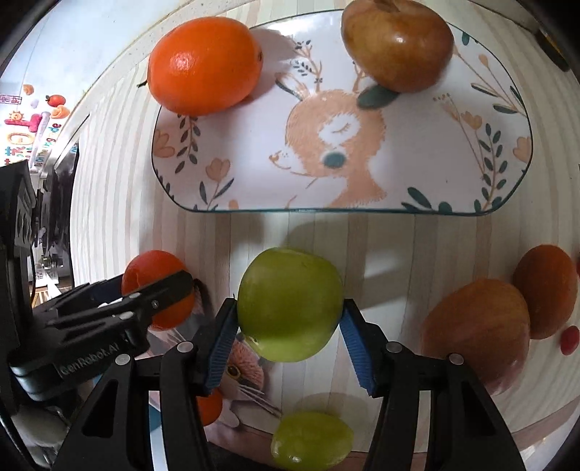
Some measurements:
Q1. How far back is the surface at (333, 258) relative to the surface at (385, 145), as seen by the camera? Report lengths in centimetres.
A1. About 2.3 cm further away.

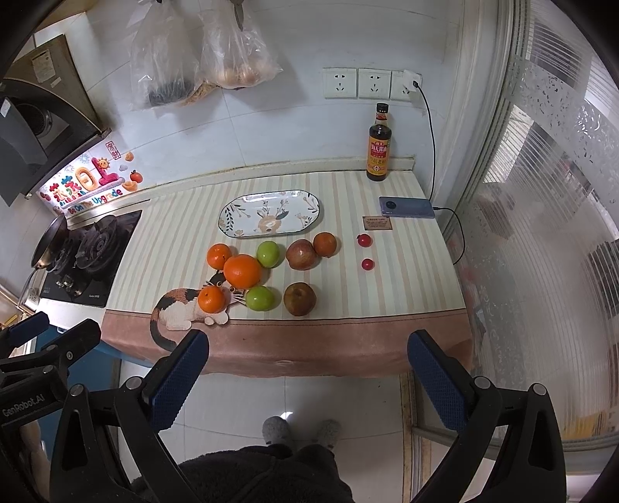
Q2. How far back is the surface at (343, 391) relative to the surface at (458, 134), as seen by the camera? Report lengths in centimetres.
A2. About 61.2 cm further away.

